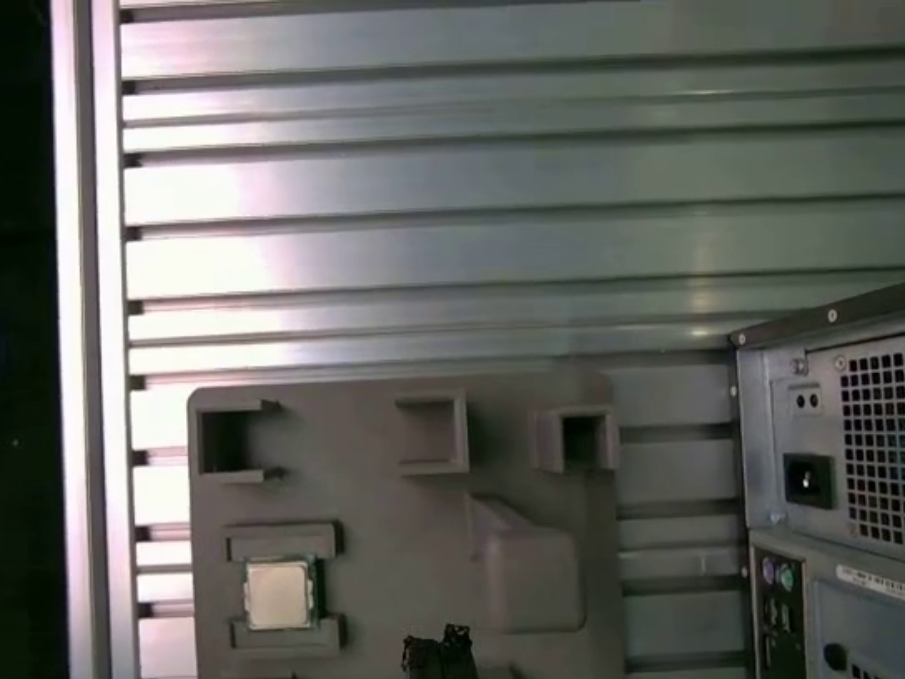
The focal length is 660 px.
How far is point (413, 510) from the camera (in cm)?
34.0
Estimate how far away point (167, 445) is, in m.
0.349
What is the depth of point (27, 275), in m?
1.222
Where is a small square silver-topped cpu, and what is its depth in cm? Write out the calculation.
Location: (276, 583)
Edge pixels: (245, 596), (313, 593)
Apparent size = √((313 − 245)² + (596 − 593)²) = 68 px
Physical size ≈ 3.4 cm
Distance = focal length × physical size / apparent size = 660 × 3.4 / 68 = 33.0 cm
